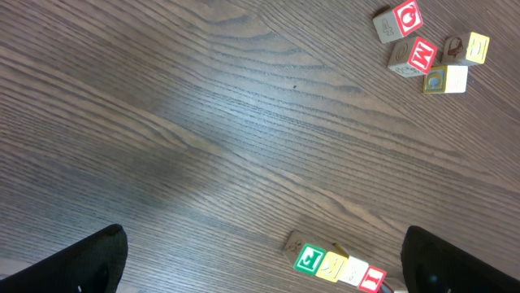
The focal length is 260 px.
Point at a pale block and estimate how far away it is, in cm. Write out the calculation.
Pixel: (412, 57)
Endpoints: (394, 48), (431, 66)
Apparent size = √((431 - 394)² + (66 - 48)²) = 41 px
Actual size ≈ 4.3 cm
Distance = focal length · actual size / apparent size = 260 · 4.3 / 41 = 27.3 cm
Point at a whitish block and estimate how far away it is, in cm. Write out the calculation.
Pixel: (466, 45)
Endpoints: (464, 64), (466, 33)
Apparent size = √((466 - 464)² + (64 - 33)²) = 31 px
Actual size ≈ 3.4 cm
Distance = focal length · actual size / apparent size = 260 · 3.4 / 31 = 28.5 cm
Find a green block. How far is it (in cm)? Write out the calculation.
Pixel: (311, 256)
Endpoints: (303, 272), (316, 246)
Apparent size = √((316 - 303)² + (272 - 246)²) = 29 px
Actual size ≈ 3.0 cm
Distance = focal length · actual size / apparent size = 260 · 3.0 / 29 = 26.9 cm
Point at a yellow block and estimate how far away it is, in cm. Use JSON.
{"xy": [335, 261], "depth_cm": 28.1}
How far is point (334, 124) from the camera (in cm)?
29.2
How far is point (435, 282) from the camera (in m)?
0.078
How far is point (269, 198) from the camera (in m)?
0.282
